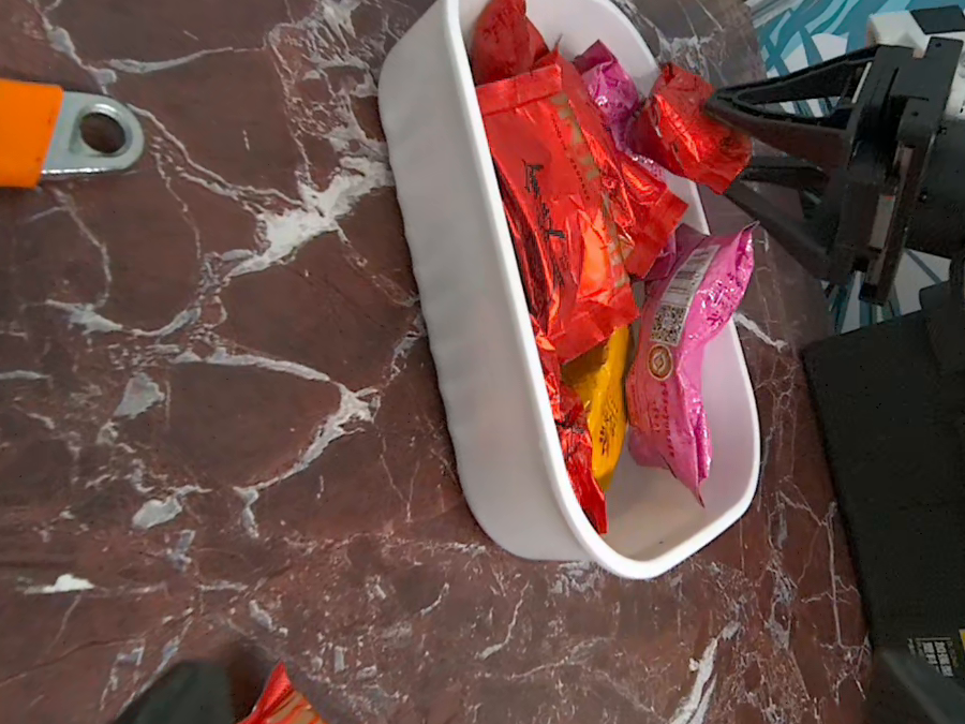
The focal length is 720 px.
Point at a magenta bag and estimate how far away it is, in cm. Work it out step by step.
Position in the image: (693, 296)
Endpoints: (659, 466), (707, 238)
Apparent span = sqrt((707 - 659)^2 + (466 - 238)^2) = 233 px
True span ≈ 10.1 cm
Depth = focal length * true span / apparent span = 720 * 10.1 / 233 = 31.2 cm
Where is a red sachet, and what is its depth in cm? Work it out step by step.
Position in the image: (686, 139)
Endpoints: (647, 102), (749, 160)
Apparent span = sqrt((749 - 647)^2 + (160 - 102)^2) = 117 px
True span ≈ 5.8 cm
Depth = focal length * true span / apparent span = 720 * 5.8 / 117 = 35.7 cm
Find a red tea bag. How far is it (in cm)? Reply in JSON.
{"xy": [564, 238], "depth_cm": 29.0}
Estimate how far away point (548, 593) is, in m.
0.31
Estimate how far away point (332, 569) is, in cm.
24.3
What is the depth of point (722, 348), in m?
0.37
